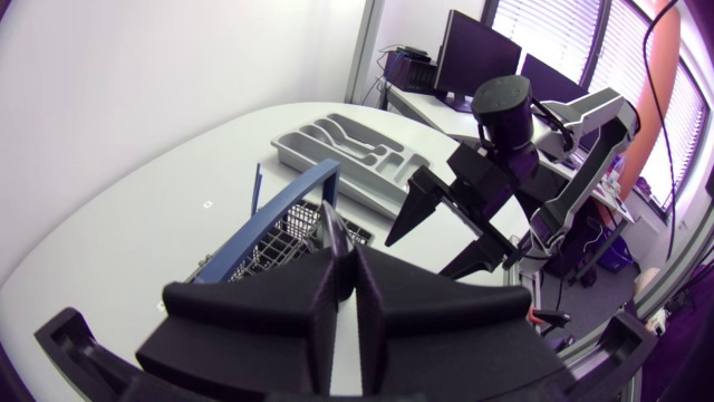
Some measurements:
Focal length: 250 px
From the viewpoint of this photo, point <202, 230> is 0.410 m away.
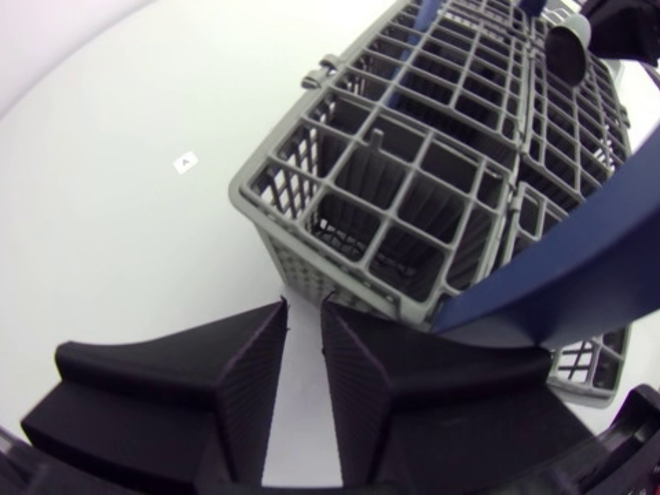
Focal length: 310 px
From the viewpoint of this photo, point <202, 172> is 0.222 m away.
